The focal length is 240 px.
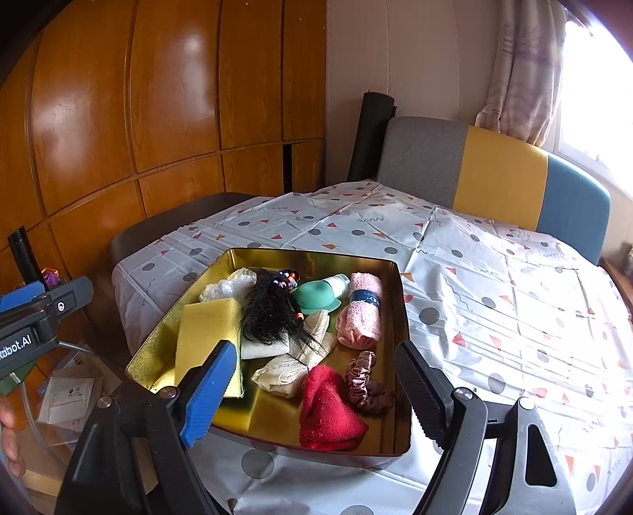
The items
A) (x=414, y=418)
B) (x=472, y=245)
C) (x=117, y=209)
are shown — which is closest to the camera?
(x=414, y=418)

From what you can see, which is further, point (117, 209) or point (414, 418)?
point (117, 209)

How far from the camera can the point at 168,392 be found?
68mm

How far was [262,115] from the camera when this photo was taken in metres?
0.979

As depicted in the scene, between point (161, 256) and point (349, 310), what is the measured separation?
0.452m

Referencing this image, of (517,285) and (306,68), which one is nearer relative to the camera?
(517,285)

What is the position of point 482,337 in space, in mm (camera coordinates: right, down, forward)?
(248, 90, 289)

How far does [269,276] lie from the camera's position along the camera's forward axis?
29.7 centimetres

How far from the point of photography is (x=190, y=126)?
2.413 ft

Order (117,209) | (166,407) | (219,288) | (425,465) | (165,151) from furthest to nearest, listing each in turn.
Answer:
(165,151)
(117,209)
(219,288)
(425,465)
(166,407)

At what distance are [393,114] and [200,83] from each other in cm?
94.8

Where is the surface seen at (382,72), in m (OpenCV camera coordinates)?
(0.380, -1.140, 0.963)

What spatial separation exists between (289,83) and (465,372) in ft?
4.629

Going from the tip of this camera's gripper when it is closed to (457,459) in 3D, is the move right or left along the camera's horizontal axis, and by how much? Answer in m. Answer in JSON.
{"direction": "right", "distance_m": 0.037}

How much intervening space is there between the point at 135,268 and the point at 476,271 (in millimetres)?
745

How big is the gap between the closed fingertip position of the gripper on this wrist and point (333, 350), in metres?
0.157

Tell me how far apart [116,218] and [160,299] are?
0.593m

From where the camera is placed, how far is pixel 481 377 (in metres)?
0.235

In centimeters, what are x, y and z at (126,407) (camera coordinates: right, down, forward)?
(-6.9, 4.8, 6.0)

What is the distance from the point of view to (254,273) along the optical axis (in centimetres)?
37.1

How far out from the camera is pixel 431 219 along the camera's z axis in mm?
606

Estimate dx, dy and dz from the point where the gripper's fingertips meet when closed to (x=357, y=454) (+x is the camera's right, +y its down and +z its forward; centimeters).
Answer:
(2.9, 8.9, 0.7)

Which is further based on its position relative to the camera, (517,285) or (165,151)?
(165,151)

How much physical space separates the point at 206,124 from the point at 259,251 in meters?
0.790

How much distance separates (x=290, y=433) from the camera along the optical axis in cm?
19.7

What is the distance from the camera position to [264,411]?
21.6cm

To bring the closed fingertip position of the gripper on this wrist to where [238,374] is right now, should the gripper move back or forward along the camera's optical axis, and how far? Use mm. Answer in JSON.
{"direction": "forward", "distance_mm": 84}
